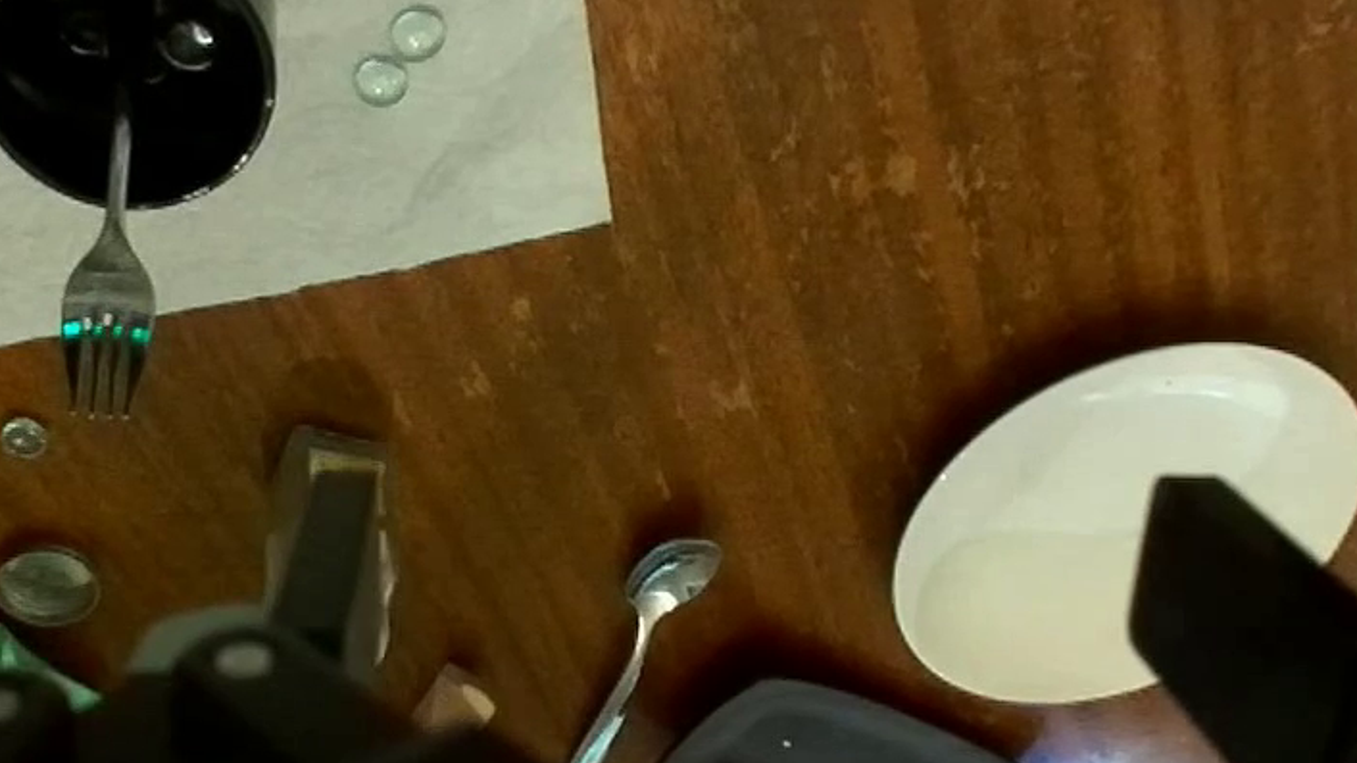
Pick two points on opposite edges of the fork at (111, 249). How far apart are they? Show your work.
Real span ~ 9.9 cm
Edges: (101, 416), (121, 88)
Span in pixels = sqrt((121 - 101)**2 + (416 - 88)**2) = 329 px
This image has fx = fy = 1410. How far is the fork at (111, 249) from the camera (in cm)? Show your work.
Distance = focal length * real span / span in pixels = 1410 * 9.9 / 329 = 42.4 cm
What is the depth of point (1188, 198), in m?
0.572
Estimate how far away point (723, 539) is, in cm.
65.1
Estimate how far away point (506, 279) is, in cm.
55.2
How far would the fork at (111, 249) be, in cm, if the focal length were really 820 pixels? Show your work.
Distance = focal length * real span / span in pixels = 820 * 9.9 / 329 = 24.7 cm
